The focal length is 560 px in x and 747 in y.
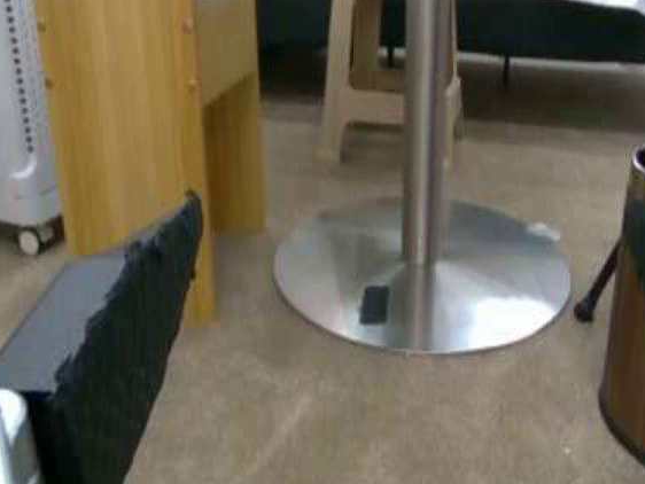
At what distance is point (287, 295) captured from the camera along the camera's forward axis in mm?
970

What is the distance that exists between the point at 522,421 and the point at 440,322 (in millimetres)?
203

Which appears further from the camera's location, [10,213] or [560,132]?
[560,132]

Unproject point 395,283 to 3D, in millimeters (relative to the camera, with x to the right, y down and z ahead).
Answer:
(131, 56, 993)

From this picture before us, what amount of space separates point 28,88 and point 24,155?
3.74 inches

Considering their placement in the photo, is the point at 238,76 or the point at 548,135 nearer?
the point at 238,76

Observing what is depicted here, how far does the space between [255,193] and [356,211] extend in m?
0.228

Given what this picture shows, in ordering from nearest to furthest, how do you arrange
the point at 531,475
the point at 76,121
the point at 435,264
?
1. the point at 531,475
2. the point at 76,121
3. the point at 435,264

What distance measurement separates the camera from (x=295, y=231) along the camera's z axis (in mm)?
1167

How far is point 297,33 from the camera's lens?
1900 millimetres

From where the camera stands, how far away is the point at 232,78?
3.233ft

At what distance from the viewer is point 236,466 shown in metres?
0.684

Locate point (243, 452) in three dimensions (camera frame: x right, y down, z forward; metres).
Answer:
(-0.096, 0.195, 0.704)

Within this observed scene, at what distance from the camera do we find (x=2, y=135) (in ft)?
3.633

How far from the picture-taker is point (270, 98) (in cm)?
208.4

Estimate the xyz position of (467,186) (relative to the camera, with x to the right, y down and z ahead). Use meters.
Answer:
(0.376, -0.109, 1.417)

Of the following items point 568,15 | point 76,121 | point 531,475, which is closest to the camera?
point 531,475

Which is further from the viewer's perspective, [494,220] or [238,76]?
[494,220]

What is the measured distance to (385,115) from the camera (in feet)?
4.969

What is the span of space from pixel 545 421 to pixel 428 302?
0.874 feet

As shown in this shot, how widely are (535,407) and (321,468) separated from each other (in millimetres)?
304

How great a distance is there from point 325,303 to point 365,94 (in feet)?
2.281

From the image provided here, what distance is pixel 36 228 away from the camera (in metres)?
1.143
